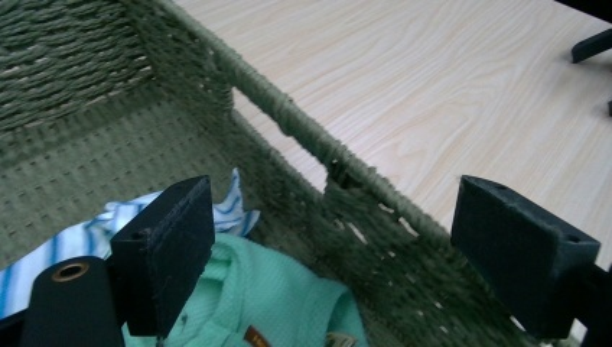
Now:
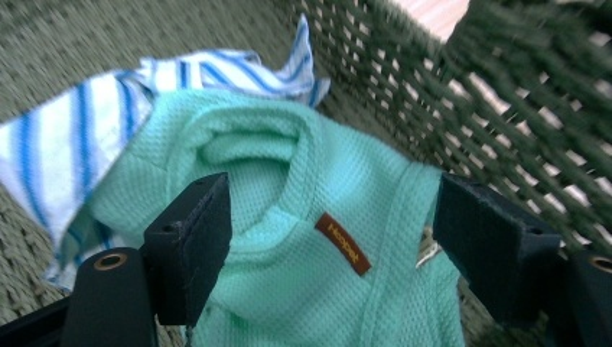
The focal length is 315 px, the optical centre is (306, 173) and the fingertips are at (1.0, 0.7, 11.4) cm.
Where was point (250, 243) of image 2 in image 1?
out of view
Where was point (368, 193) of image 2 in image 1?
[286, 305]
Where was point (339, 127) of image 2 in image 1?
[265, 250]
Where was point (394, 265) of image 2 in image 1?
out of view
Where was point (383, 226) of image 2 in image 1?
[296, 334]
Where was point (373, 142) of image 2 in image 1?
[290, 262]
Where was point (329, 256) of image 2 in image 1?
out of view
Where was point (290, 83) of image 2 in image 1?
[227, 215]
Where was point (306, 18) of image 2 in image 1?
[238, 169]
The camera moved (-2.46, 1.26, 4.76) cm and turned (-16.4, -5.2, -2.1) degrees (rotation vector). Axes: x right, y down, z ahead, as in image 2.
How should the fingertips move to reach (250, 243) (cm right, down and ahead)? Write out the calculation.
In image 1: out of view, so can't triangulate
Estimated depth ≈ 13.7 cm
Right of the camera = (x - centre x) · depth / focal length = (250 - 306) · 13.7 / 315 = -2.4 cm
Down from the camera = (y - centre y) · depth / focal length = (243 - 173) · 13.7 / 315 = 3.0 cm
Offset = (right, down, depth) - fingertips = (-2.4, 3.0, 13.7) - (1.0, 0.7, 11.4) = (-3.4, 2.3, 2.3) cm
If I closed now, would that point be between the fingertips? no
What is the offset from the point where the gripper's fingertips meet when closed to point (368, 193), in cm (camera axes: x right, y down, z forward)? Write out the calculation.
In image 1: (286, 305)
Lens distortion: small
Without the rotation = (286, 305) rotated by (16.4, 5.2, 2.1) degrees = (312, 208)
Parallax in x = 312 - 368 = -56 px
Pixels from centre = 312 - 306 = 6 px
Depth = (focal length · move right - pixels from centre · move ahead) / parallax = (315 · (-2.46) - 6 · 4.76) / (-56) = (-774.9 - 28.56) / (-56) = -803.46 / (-56) = 14.3 cm
Right of the camera = (x - centre x) · depth / focal length = (368 - 306) · 14.3 / 315 = 2.8 cm
Down from the camera = (y - centre y) · depth / focal length = (193 - 173) · 14.3 / 315 = 0.9 cm
Offset = (right, down, depth) - fingertips = (2.8, 0.9, 14.3) - (1.0, 0.7, 11.4) = (1.8, 0.2, 2.9) cm
If I closed now, would that point be between the fingertips? no
